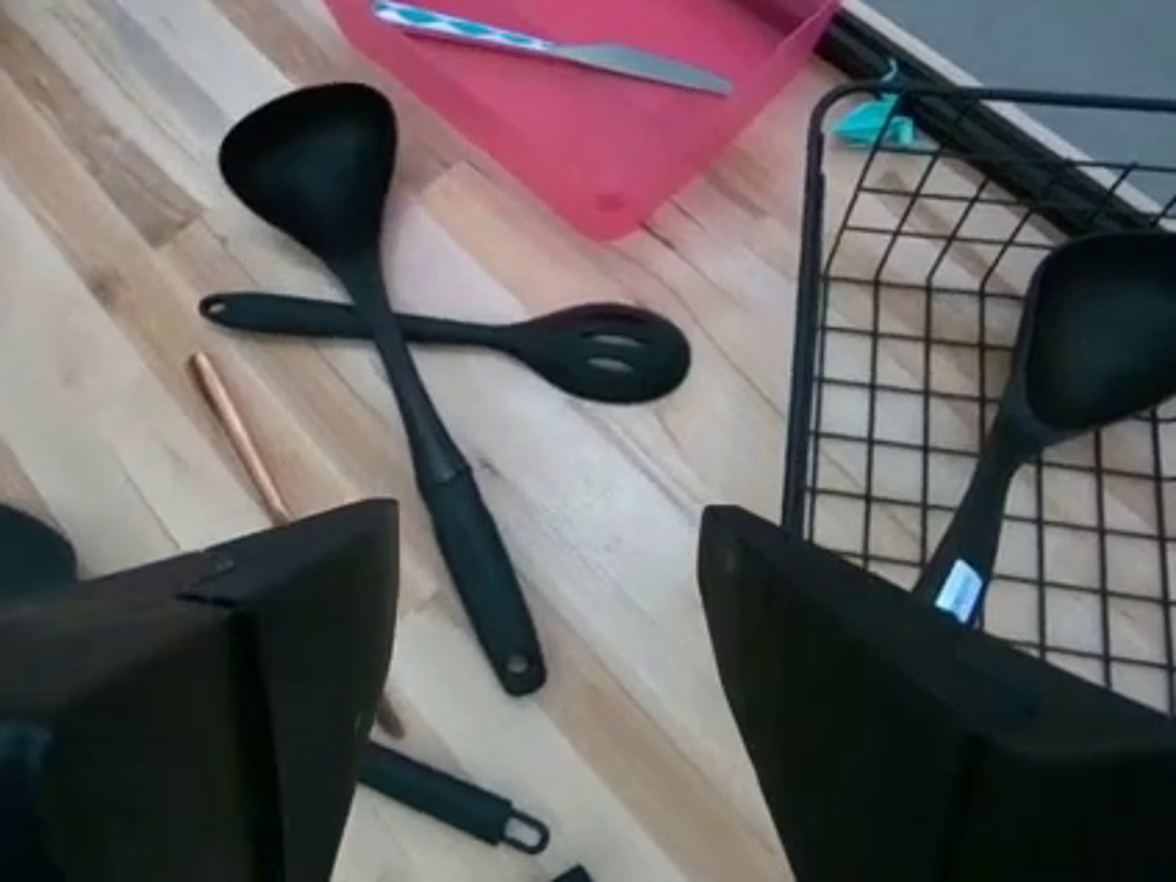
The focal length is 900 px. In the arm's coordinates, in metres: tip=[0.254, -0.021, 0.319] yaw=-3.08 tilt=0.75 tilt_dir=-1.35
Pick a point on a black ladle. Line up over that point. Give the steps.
Black ladle: at (1066, 384)
Spot straight below the gripper: (594, 689)
Gap right in the image ≈ 0.217 m
Gap up in the image ≈ 0.127 m
Image right, in the arm's axes = (cos(yaw), sin(yaw)) = (cos(-3.08), sin(-3.08)) = (-0.998, -0.062)
Image up, in the arm's axes = (-sin(yaw), cos(yaw)) = (0.062, -0.998)
Move = gap right * image right + gap up * image up = 0.217 * (-0.998, -0.062) + 0.127 * (0.062, -0.998) = (-0.209, -0.140) m
Goal = tip + move = (0.254, -0.021) + (-0.209, -0.140) = (0.045, -0.161) m
Length of the move = sqrt((-0.209)^2 + (-0.140)^2) = 0.252 m
Lined up before the move (within 0.02 m)? 0.252 >= 0.02, so no
